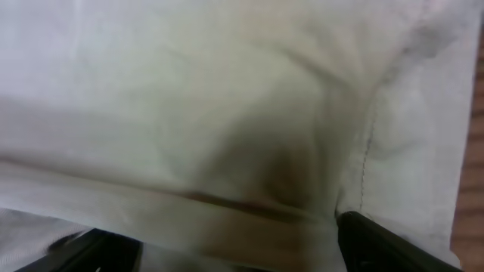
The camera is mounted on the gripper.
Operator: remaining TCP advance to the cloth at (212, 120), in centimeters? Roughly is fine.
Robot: 3 cm
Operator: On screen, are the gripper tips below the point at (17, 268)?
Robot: no
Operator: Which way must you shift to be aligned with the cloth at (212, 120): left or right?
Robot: left
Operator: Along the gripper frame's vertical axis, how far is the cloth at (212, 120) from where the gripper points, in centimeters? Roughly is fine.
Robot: up by 3 cm
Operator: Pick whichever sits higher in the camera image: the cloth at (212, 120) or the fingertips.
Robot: the cloth at (212, 120)
